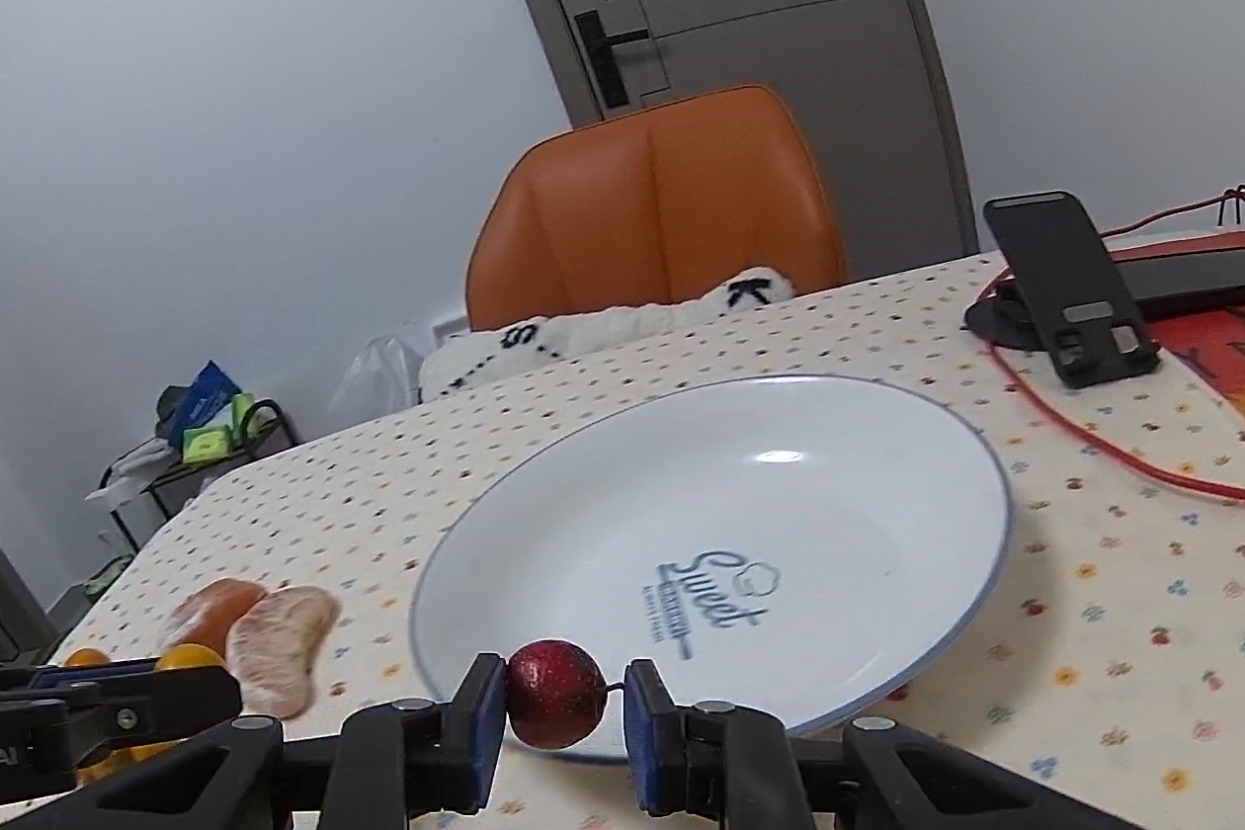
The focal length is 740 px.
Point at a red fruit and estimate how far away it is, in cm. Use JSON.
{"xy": [554, 705], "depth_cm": 13.1}
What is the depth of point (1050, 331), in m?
0.30
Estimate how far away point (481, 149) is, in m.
1.60
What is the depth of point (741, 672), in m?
0.23
